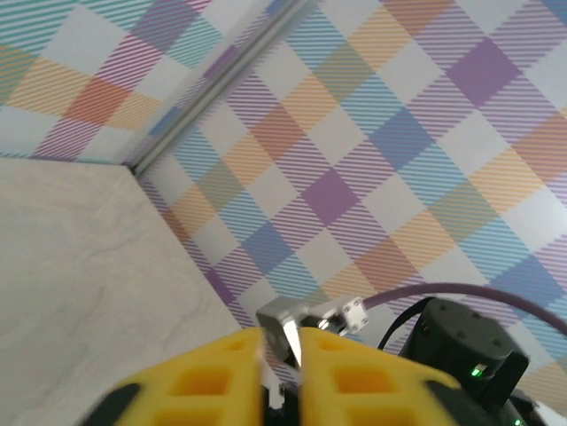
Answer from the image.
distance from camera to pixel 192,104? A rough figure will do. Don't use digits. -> Seventy-five centimetres
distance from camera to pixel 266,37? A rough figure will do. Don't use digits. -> Seventy centimetres
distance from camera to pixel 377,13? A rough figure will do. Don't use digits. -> Sixty-six centimetres
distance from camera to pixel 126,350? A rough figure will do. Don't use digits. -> Forty-six centimetres
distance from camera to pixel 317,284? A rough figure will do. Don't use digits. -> Seventy-three centimetres
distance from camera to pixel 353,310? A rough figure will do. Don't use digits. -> Twenty-four centimetres
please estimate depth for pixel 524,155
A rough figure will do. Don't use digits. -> Sixty-one centimetres
